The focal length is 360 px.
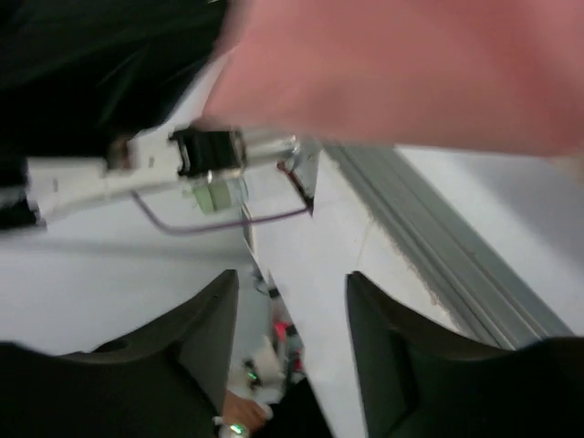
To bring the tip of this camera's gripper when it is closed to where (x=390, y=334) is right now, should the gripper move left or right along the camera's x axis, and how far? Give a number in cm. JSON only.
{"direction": "right", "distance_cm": 2.3}

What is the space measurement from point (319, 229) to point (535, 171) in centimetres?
35.3

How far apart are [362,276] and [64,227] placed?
1.048 meters

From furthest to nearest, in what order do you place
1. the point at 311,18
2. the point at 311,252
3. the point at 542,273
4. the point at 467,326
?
the point at 311,252
the point at 467,326
the point at 542,273
the point at 311,18

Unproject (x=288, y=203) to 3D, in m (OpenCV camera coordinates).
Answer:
(-0.017, -0.036, 0.637)

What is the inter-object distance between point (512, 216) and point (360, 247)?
8.47 inches

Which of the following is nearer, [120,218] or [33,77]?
[33,77]

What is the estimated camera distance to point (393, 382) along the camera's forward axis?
0.077 meters

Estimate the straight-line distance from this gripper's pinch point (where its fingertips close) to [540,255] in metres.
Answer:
0.163

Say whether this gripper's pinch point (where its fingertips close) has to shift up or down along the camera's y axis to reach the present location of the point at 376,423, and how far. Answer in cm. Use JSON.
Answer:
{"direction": "down", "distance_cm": 3.1}

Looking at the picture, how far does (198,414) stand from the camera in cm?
8.3

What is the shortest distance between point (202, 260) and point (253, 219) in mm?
331

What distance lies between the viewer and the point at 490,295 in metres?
0.260

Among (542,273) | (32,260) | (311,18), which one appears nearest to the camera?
(311,18)

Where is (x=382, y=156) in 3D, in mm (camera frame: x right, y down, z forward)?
(80, -63, 339)

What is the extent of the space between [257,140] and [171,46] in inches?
15.55

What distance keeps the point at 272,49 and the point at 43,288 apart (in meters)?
1.225

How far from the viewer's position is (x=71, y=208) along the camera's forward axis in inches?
17.94

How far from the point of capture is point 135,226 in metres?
1.024

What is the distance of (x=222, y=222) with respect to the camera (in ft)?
3.699

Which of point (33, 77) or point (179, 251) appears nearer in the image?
point (33, 77)

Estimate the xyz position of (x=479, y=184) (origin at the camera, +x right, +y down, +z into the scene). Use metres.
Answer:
(0.123, -0.026, 0.243)

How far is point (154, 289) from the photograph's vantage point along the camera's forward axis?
1.189 meters

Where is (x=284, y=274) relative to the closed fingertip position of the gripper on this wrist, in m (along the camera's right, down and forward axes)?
(-0.030, 0.094, 0.676)

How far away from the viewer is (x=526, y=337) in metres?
0.241

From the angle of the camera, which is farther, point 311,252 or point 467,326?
point 311,252

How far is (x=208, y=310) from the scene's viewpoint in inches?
3.83
